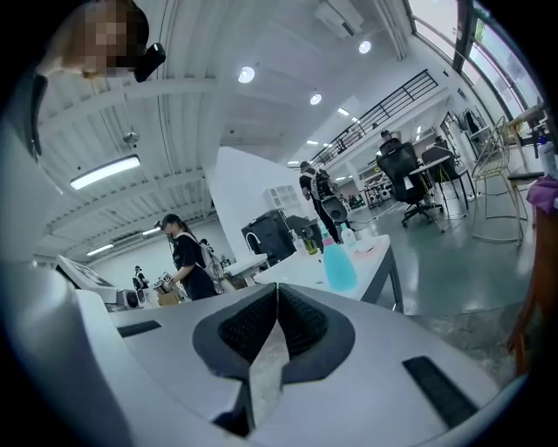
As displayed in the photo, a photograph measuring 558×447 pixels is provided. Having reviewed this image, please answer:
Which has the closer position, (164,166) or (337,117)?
(164,166)

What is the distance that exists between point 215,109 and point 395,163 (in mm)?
2289

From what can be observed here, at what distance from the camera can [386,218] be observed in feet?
7.240

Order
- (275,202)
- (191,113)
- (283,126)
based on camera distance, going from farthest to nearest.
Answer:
(283,126) > (275,202) > (191,113)

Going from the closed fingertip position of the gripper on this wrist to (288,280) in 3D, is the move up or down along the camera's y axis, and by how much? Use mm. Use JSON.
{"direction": "down", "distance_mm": 228}

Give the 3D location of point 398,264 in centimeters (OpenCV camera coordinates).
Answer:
(100.5, 37.3, 86.8)

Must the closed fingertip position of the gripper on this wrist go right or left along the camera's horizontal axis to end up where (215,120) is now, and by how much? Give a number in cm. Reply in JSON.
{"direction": "left", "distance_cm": 83.8}

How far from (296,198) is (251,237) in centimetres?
225.6

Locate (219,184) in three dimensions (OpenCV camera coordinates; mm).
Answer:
(-1140, -688, 2323)

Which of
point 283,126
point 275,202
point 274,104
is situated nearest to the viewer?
point 275,202

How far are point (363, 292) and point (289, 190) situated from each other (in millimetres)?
3778

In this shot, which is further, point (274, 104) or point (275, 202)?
point (274, 104)

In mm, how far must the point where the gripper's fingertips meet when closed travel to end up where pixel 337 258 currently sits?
278

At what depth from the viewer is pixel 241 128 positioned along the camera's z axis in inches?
196.29

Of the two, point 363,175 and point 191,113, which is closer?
point 191,113

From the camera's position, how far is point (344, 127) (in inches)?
197.48

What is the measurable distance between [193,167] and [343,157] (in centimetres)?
570.9

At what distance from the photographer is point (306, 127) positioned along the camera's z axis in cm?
575.9

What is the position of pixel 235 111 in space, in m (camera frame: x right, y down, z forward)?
(-1.675, -4.200, 4.062)

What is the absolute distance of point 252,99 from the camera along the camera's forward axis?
151.20 inches

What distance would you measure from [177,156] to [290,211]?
2922mm

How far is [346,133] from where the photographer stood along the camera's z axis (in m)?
5.068

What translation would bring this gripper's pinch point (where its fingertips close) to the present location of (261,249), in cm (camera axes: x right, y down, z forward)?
(-28.3, 41.2, 203.0)

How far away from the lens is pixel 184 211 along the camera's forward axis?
376.9 centimetres

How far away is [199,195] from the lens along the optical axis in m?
3.473

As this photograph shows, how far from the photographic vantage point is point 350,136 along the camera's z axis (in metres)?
4.780

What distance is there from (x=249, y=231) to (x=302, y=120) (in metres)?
6.328
